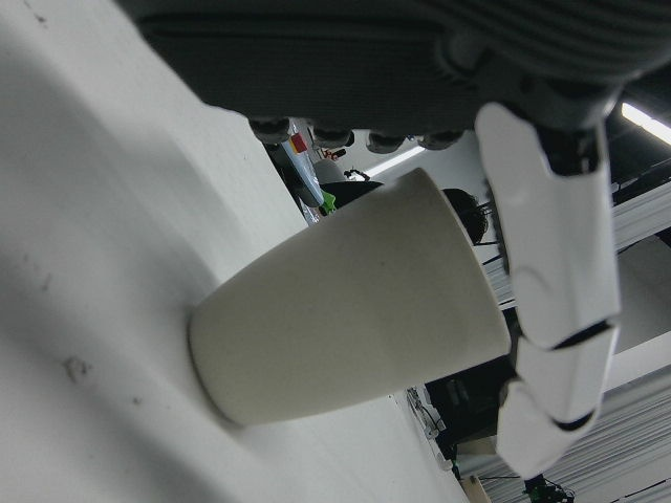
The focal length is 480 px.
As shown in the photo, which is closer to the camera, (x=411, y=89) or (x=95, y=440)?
(x=411, y=89)

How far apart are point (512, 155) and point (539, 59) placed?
0.020 meters

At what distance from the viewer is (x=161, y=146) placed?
0.248 meters

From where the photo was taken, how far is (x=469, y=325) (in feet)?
0.502

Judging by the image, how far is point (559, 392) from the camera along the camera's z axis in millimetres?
101

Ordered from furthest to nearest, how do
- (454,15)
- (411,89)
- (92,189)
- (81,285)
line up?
(92,189)
(81,285)
(411,89)
(454,15)

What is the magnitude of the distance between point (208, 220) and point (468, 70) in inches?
8.23

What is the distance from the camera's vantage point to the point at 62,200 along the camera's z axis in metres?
0.147

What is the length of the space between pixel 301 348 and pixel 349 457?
0.663ft

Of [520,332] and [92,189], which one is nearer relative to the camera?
[520,332]

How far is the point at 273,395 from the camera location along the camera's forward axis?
170 mm

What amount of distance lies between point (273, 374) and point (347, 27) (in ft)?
0.396

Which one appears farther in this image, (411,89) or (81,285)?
(81,285)

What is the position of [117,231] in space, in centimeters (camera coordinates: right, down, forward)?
(-7.7, -0.6, 17.0)

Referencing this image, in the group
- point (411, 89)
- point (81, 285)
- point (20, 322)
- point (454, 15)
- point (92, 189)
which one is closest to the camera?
point (454, 15)

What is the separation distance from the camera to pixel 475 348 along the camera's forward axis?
0.516 feet

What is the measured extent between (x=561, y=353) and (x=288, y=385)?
0.097 m

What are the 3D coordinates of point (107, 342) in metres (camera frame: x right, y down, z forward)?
(-0.065, 0.026, 0.138)

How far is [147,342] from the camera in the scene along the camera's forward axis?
15.7 cm

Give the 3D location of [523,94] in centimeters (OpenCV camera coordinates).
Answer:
(2.8, -2.3, 7.4)

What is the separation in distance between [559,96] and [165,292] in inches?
6.07

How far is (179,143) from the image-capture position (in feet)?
0.912

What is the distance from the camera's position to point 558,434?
4.35 inches
